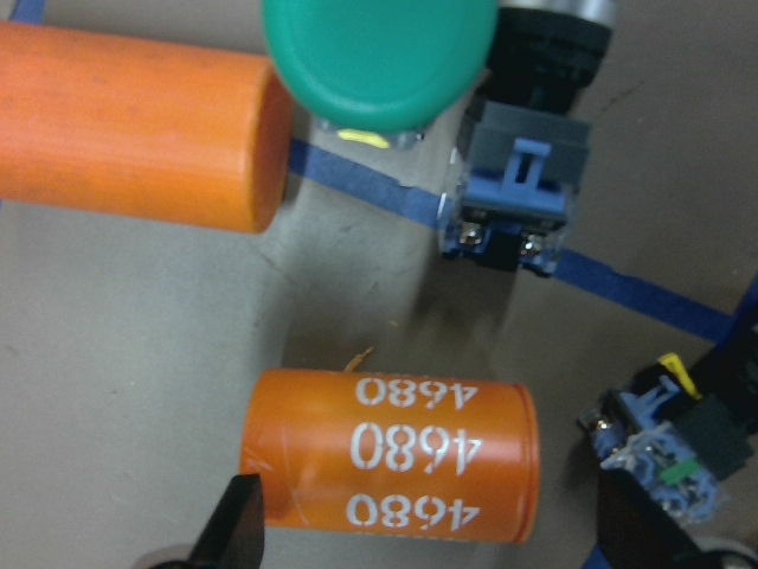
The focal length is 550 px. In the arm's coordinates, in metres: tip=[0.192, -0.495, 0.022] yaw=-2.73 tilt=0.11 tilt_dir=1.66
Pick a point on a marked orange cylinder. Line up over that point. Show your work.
Marked orange cylinder: pixel (391, 456)
Going straight down, the gripper lands at: (424, 483)
Gap right in the image ≈ -0.009 m
Gap up in the image ≈ 0.018 m
Image right, in the arm's axes = (cos(yaw), sin(yaw)) = (cos(-2.73), sin(-2.73)) = (-0.916, -0.400)
Image up, in the arm's axes = (-sin(yaw), cos(yaw)) = (0.400, -0.916)
Move = gap right * image right + gap up * image up = -0.009 * (-0.916, -0.400) + 0.018 * (0.400, -0.916) = (0.015, -0.013) m
New position = tip + move = (0.192, -0.495) + (0.015, -0.013) = (0.207, -0.508) m
Distance to move = sqrt(0.015^2 + (-0.013)^2) = 0.01985 m
Lined up already (within 0.02 m)? 0.01985 < 0.02, so yes
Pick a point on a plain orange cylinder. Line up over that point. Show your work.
Plain orange cylinder: pixel (130, 123)
Going straight down, the gripper lands at: (424, 483)
Gap right in the image ≈ -0.067 m
Gap up in the image ≈ 0.102 m
Image right, in the arm's axes = (cos(yaw), sin(yaw)) = (cos(-2.73), sin(-2.73)) = (-0.916, -0.400)
Image up, in the arm's axes = (-sin(yaw), cos(yaw)) = (0.400, -0.916)
Move = gap right * image right + gap up * image up = -0.067 * (-0.916, -0.400) + 0.102 * (0.400, -0.916) = (0.102, -0.067) m
New position = tip + move = (0.192, -0.495) + (0.102, -0.067) = (0.294, -0.562) m
Distance to move = sqrt(0.102^2 + (-0.067)^2) = 0.122 m
Lined up already (within 0.02 m)? 0.122 >= 0.02, so no
